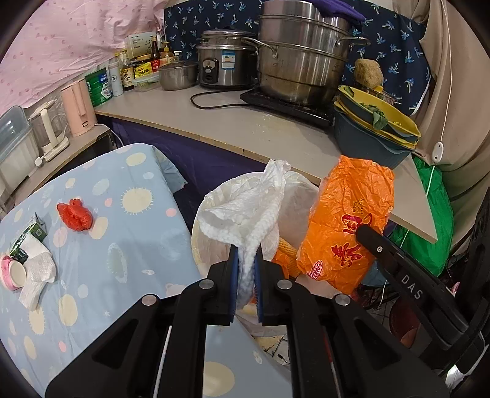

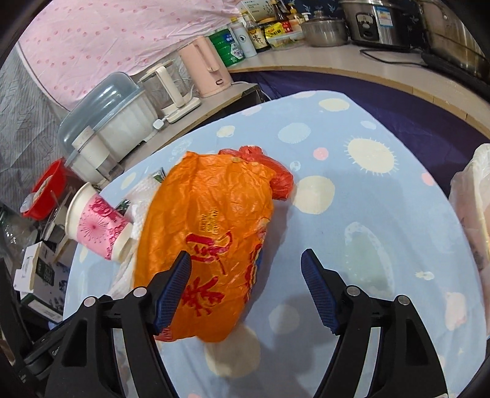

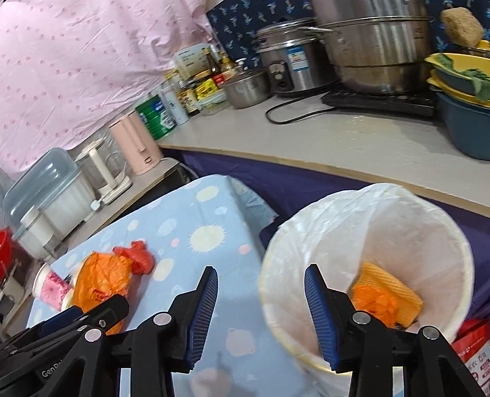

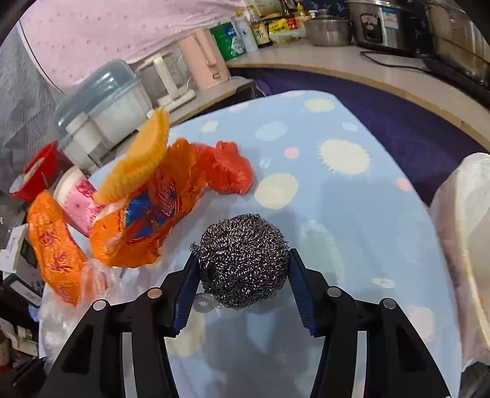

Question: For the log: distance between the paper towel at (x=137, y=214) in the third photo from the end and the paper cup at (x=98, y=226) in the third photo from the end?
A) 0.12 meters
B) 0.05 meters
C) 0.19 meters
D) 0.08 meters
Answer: B) 0.05 meters

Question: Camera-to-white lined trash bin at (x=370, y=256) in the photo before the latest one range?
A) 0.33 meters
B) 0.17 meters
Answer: A) 0.33 meters

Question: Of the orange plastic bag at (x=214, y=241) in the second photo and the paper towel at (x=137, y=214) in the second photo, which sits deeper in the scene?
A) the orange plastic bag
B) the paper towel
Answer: B) the paper towel

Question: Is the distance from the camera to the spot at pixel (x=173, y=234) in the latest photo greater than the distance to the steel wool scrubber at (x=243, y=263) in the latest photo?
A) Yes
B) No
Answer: A) Yes

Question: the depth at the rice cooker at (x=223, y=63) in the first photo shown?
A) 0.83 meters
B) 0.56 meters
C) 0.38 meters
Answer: B) 0.56 meters

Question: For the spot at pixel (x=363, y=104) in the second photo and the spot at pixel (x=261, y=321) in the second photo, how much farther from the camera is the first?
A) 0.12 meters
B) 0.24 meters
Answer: B) 0.24 meters

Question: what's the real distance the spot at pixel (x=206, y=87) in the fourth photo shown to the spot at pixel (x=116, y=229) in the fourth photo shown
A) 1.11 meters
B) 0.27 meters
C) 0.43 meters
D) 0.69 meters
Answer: D) 0.69 meters

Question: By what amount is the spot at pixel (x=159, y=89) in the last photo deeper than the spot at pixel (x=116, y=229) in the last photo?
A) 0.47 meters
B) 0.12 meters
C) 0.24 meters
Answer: A) 0.47 meters

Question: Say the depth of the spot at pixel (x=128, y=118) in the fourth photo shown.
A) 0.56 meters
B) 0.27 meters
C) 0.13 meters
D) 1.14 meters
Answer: A) 0.56 meters

